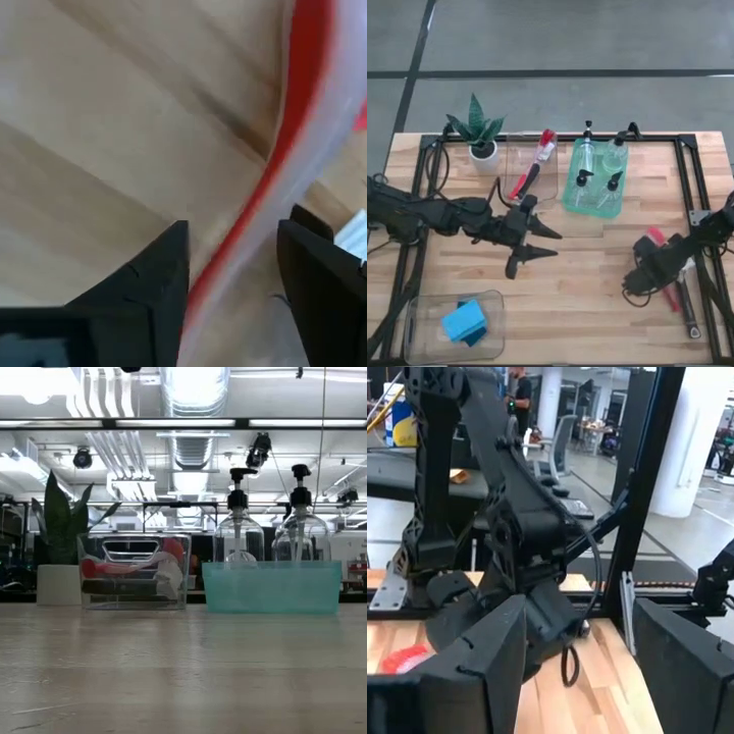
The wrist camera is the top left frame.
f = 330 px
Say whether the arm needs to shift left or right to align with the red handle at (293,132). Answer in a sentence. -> To grasp the red handle at (293,132), the jaws have to slide right.
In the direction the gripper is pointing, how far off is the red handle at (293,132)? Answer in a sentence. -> The approach-axis offset between the TCP and the red handle at (293,132) is 0.8 inches.
